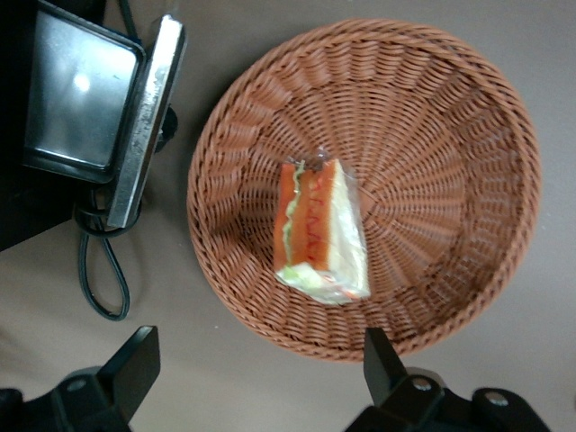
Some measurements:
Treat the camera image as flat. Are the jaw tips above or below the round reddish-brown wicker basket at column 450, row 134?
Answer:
below
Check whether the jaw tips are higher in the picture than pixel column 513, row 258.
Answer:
no
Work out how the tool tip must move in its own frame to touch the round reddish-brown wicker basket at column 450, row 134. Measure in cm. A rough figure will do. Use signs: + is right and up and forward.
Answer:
[16, 10, 17]
